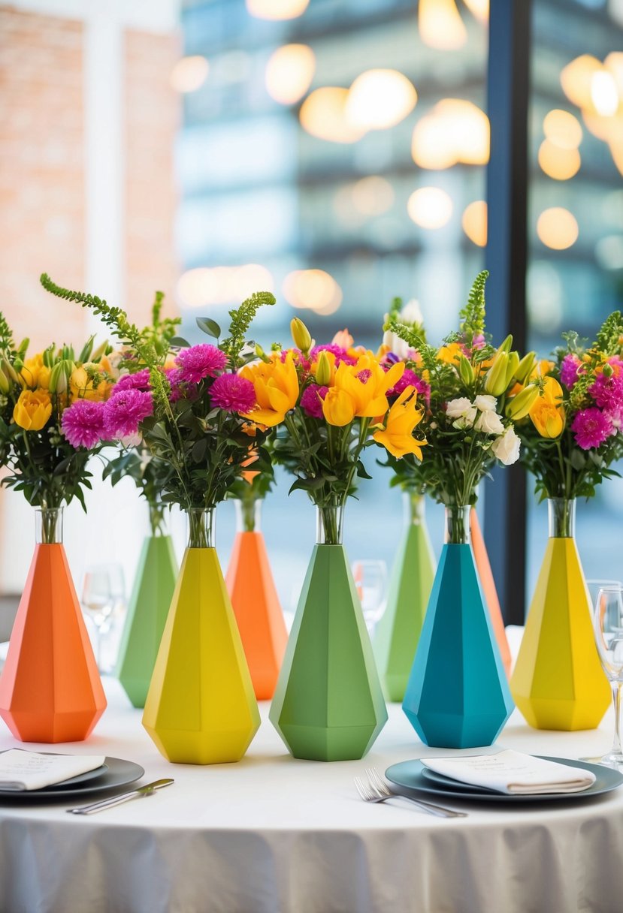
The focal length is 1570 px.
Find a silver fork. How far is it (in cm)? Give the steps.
Pixel: (385, 793)
Endpoints: (355, 781), (466, 817)
Size in pixels = sqrt((466 - 355)^2 + (817 - 781)^2) = 117 px
Real size: about 13.1 cm
Depth = focal length * real size / size in pixels = 1570 * 13.1 / 117 = 175.8 cm
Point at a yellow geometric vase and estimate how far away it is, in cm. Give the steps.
Pixel: (201, 666)
Endpoints: (199, 510), (201, 762)
Size in pixels = sqrt((201 - 199)^2 + (762 - 510)^2) = 252 px
Real size: about 30.5 cm
Depth = focal length * real size / size in pixels = 1570 * 30.5 / 252 = 190.0 cm
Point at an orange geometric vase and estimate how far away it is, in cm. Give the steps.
Pixel: (255, 604)
Endpoints: (240, 502), (268, 700)
Size in pixels = sqrt((268 - 240)^2 + (700 - 502)^2) = 200 px
Real size: about 28.4 cm
Depth = focal length * real size / size in pixels = 1570 * 28.4 / 200 = 222.9 cm
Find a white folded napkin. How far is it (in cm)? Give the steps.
Pixel: (512, 772)
Endpoints: (422, 763), (594, 781)
Size in pixels = sqrt((594 - 422)^2 + (781 - 763)^2) = 173 px
Real size: about 19.4 cm
Depth = focal length * real size / size in pixels = 1570 * 19.4 / 173 = 176.1 cm
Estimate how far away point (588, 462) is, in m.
2.12
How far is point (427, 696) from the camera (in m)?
1.97
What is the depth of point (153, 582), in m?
2.22
